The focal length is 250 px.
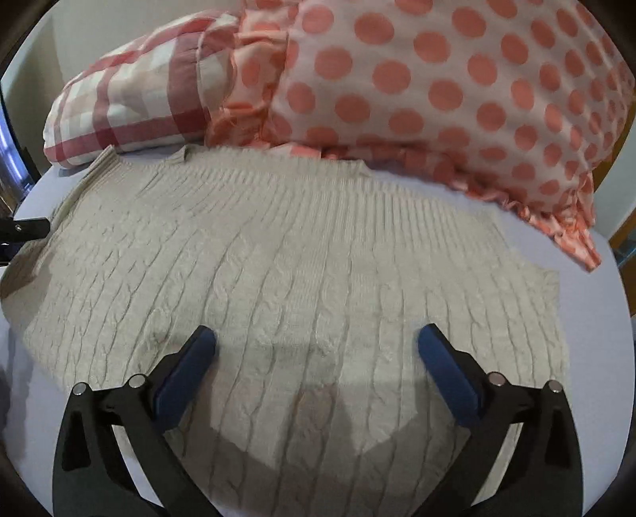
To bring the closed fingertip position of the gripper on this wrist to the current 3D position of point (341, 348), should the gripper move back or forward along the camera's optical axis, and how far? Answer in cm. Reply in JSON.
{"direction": "back", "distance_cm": 2.5}

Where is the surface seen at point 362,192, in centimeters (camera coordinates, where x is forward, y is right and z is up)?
(17.9, 3.5, 5.0)

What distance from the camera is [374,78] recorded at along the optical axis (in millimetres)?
143

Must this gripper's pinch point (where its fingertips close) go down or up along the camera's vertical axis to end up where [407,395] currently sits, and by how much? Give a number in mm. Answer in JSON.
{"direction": "down", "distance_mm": 24}

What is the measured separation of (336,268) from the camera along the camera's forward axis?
138 millimetres

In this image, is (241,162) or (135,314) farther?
(241,162)

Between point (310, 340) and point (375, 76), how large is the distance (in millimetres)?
181

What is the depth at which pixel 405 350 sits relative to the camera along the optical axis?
0.344 ft

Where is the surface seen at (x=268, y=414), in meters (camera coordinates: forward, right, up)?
(0.082, -0.019, -0.062)

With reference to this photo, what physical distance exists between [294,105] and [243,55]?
0.067 meters

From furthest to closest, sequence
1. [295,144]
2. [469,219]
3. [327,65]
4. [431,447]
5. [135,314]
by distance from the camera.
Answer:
[295,144], [469,219], [327,65], [135,314], [431,447]

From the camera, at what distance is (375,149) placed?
0.672ft

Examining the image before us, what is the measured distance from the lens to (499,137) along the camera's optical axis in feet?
0.485

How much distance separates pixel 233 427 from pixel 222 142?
0.789 feet

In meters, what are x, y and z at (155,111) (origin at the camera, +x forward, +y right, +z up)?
(0.172, -0.159, 0.146)

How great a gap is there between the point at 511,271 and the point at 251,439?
20.4cm

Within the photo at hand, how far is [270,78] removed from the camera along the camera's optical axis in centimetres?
17.6

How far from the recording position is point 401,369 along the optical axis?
9.8 cm

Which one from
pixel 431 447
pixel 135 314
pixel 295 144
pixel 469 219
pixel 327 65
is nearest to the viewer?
pixel 431 447

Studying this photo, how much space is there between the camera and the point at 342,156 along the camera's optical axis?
211 mm

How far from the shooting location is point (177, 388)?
6.7cm

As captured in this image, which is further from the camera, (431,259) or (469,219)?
(469,219)

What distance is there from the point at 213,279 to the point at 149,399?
2.96 inches

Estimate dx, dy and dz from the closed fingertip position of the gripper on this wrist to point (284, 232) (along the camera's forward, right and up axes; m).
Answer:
(0.027, -0.021, 0.054)

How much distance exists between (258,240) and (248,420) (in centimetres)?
10.1

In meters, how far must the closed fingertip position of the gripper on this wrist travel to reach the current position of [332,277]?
0.028

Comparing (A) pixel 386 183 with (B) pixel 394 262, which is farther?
(A) pixel 386 183
